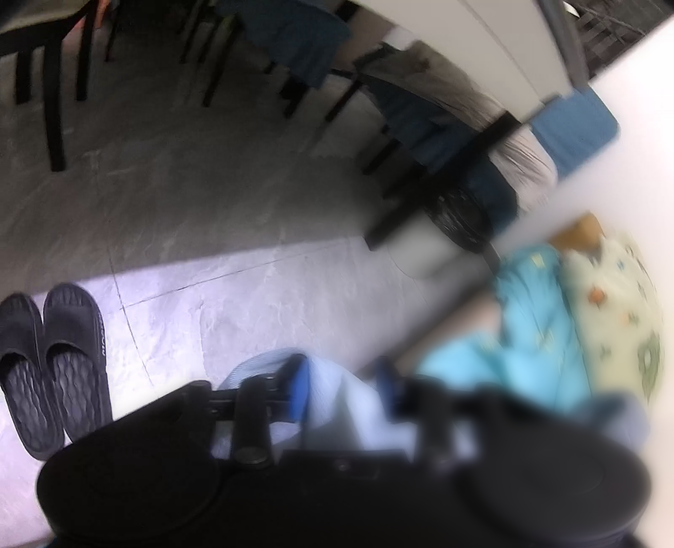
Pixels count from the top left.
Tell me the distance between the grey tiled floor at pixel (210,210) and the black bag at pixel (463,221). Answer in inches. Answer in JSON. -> {"value_in": 23.6}
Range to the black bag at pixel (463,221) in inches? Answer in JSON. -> {"value_in": 28.6}
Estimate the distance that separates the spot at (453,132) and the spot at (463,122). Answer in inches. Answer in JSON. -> {"value_in": 2.3}
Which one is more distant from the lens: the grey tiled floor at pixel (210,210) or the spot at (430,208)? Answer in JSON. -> {"value": "spot at (430,208)"}
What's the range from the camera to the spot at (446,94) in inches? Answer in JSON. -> {"value_in": 27.2}
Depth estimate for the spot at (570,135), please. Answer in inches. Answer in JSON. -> {"value_in": 31.5}
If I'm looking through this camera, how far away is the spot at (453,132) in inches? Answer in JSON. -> {"value_in": 30.7}
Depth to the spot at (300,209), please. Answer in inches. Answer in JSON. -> {"value_in": 31.3}
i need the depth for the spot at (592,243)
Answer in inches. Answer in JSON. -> {"value_in": 32.7}
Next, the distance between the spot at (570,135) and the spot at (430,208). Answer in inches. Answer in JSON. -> {"value_in": 26.9}
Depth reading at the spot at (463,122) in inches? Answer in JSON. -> {"value_in": 28.4}
